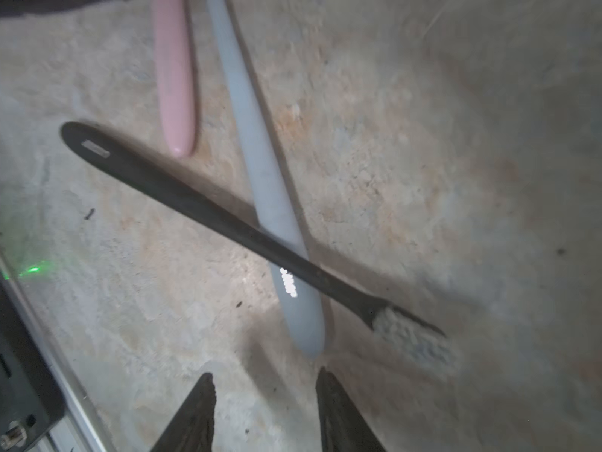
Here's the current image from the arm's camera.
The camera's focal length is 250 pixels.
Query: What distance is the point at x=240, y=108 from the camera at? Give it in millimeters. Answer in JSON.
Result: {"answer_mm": 101}
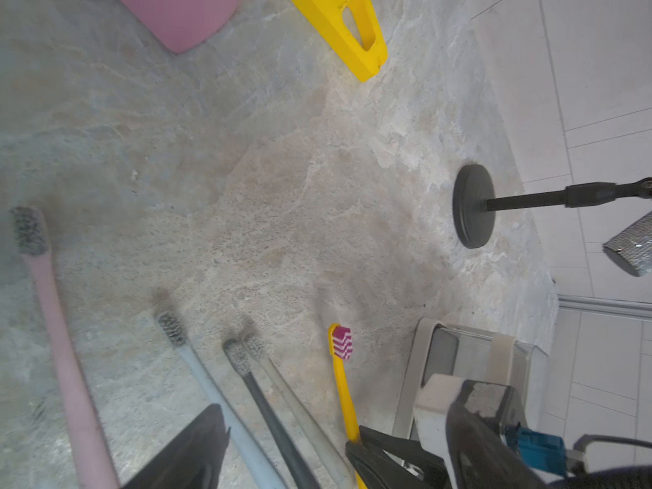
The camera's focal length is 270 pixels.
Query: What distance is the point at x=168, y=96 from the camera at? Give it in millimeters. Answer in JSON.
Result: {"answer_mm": 159}
